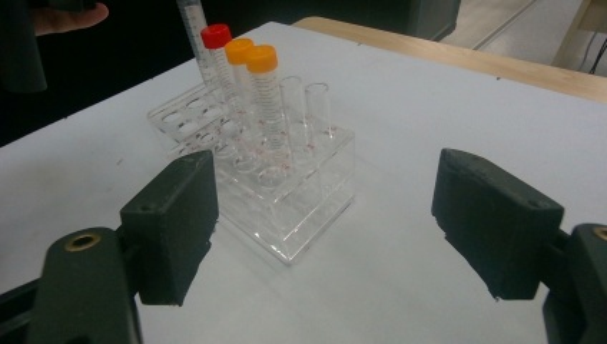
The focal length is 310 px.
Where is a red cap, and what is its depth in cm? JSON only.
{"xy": [215, 35], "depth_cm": 22.1}
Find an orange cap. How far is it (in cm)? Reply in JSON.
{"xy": [262, 60], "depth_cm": 19.9}
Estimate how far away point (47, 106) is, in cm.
61.4
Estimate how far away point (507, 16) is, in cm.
216.3
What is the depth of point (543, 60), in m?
1.71
